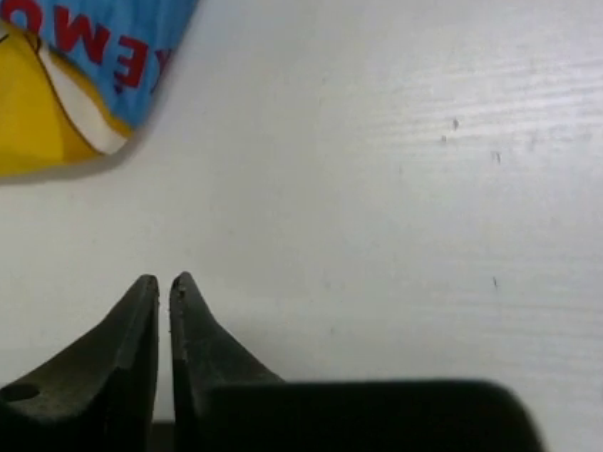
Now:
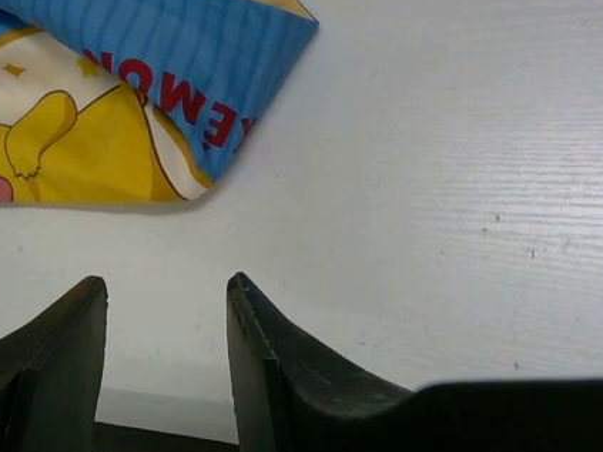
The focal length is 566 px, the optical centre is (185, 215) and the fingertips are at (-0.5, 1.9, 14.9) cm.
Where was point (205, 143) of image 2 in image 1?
[117, 86]
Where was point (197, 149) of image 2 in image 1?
[109, 93]
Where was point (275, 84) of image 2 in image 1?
[188, 7]
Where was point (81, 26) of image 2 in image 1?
out of view
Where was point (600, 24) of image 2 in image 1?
out of view
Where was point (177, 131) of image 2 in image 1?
[82, 76]
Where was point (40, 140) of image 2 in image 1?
out of view
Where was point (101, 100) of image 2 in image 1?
out of view
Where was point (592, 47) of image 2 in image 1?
out of view
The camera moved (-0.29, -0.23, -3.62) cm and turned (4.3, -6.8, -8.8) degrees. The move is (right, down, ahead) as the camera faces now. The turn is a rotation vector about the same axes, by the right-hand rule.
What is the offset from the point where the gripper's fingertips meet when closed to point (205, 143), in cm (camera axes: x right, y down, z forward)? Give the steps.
Same point in image 1: (117, 86)
Lens distortion: small
Without the rotation = (117, 86) rotated by (-4.3, 6.8, 8.8) degrees = (202, 127)
Shift in y = 127 - 143 = -16 px
Pixels from centre = 127 - 215 = -88 px
Depth = (focal length * move down - pixels from centre * move ahead) / shift = (566 * (-0.23) - (-88) * (-3.62)) / (-16) = (-130.18 - 318.56) / (-16) = -448.74 / (-16) = 28.0 cm
Right of the camera = (x - centre x) * depth / focal length = (205 - 185) * 28.0 / 566 = 1.0 cm
Down from the camera = (y - centre y) * depth / focal length = (143 - 215) * 28.0 / 566 = -3.6 cm
From the fingertips = (right, down, depth) - fingertips = (1.0, -3.6, 28.0) - (-0.5, 1.9, 14.9) = (1.5, -5.5, 13.1) cm
Between the fingers? no
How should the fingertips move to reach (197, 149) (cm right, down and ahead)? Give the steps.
Same point in image 1: (109, 93)
Lens distortion: small
Without the rotation = (109, 93) rotated by (-4.3, 6.8, 8.8) degrees = (193, 133)
Shift in y = 133 - 149 = -16 px
Pixels from centre = 133 - 215 = -82 px
Depth = (focal length * move down - pixels from centre * move ahead) / shift = (566 * (-0.23) - (-82) * (-3.62)) / (-16) = (-130.18 - 296.84) / (-16) = -427.02 / (-16) = 26.7 cm
Right of the camera = (x - centre x) * depth / focal length = (197 - 185) * 26.7 / 566 = 0.6 cm
Down from the camera = (y - centre y) * depth / focal length = (149 - 215) * 26.7 / 566 = -3.1 cm
From the fingertips = (right, down, depth) - fingertips = (0.6, -3.1, 26.7) - (-0.5, 1.9, 14.9) = (1.1, -5.0, 11.8) cm
Between the fingers? no
